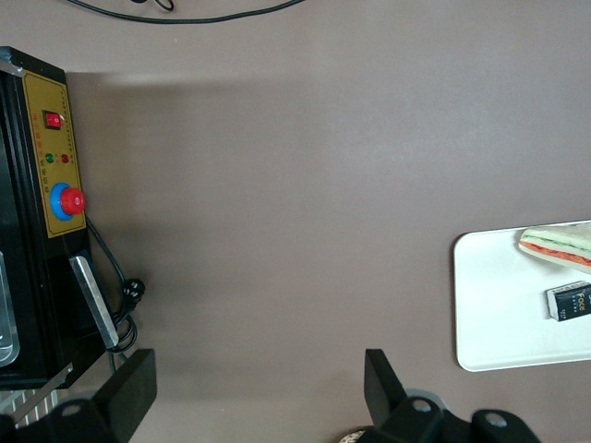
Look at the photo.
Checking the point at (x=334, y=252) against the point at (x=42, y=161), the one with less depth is the point at (x=42, y=161).
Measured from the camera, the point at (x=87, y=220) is fifty-seven centimetres away.
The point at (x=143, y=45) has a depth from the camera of fifty-five centimetres.
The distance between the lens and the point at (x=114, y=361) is sixty-two centimetres.
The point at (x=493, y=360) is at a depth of sixty-four centimetres.
